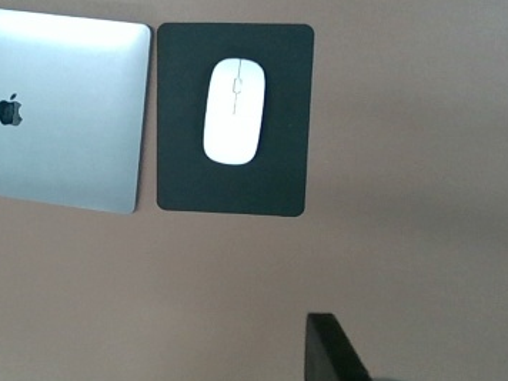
In a mirror-image copy of this photo, is the laptop to the left or right of the white mouse?
Answer: right
To look directly at the laptop, should a person sharing the camera's viewpoint turn right or left?
Answer: left
Would it be wrong to call the laptop the larger one compared with the white mouse?
Answer: no
